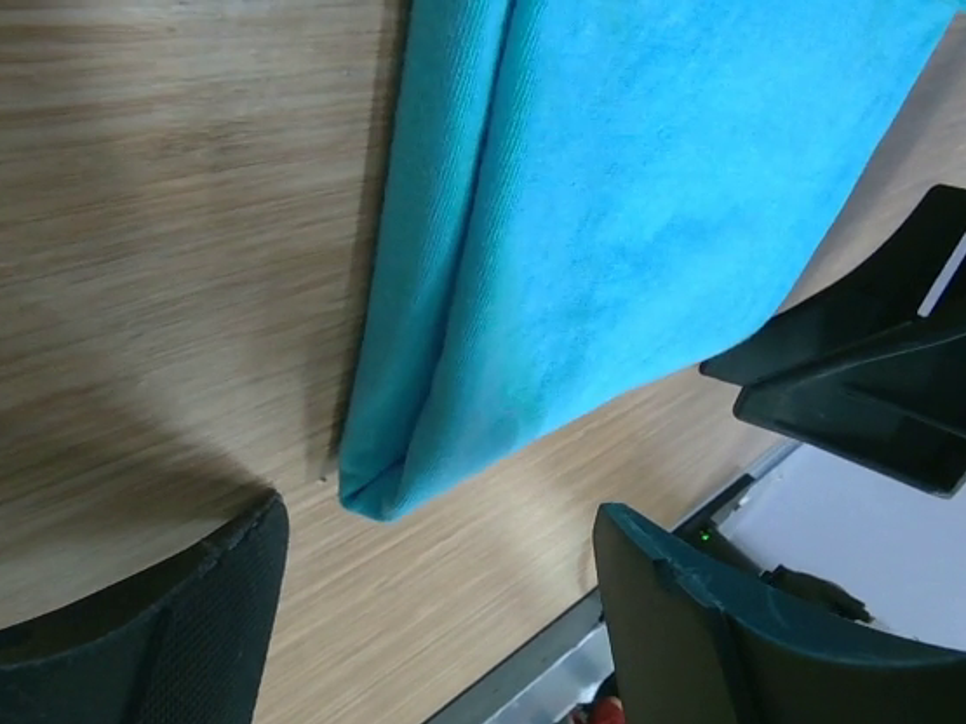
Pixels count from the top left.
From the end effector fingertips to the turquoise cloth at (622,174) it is 0.076 m.
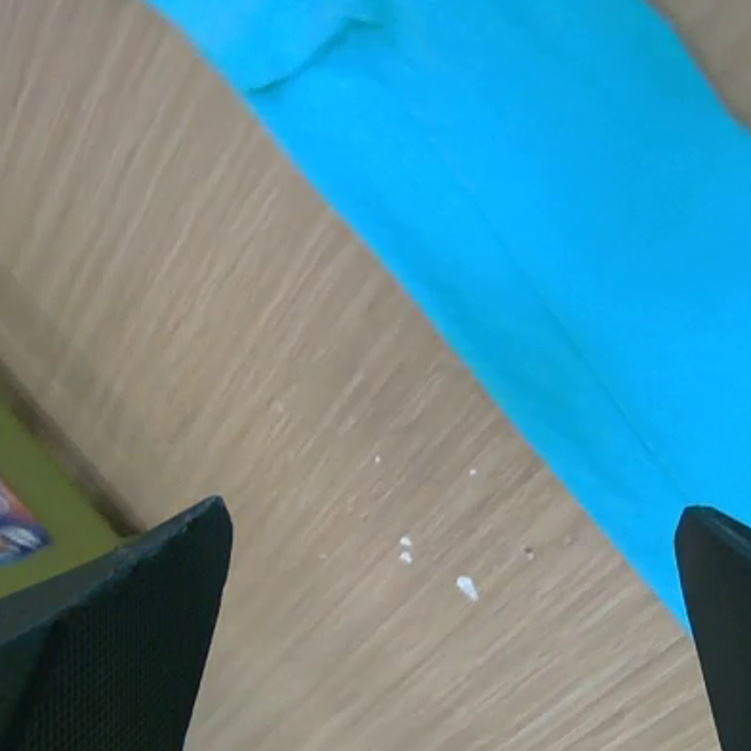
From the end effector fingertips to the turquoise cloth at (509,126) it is 0.256 m.
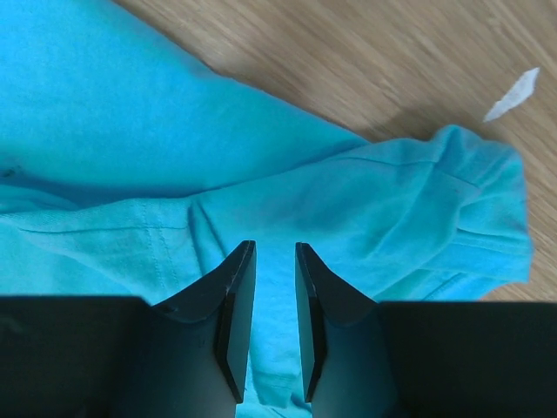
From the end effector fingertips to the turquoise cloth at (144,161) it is 0.069 m.
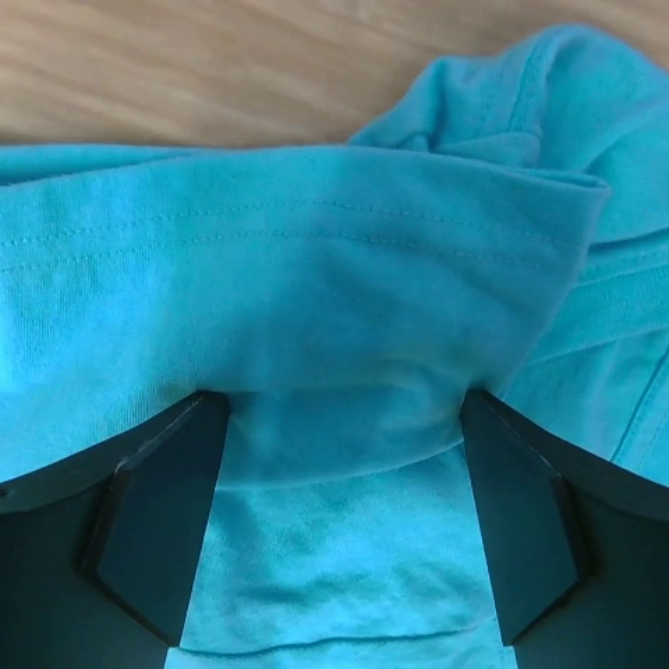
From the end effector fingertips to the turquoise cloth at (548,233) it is 0.068 m.
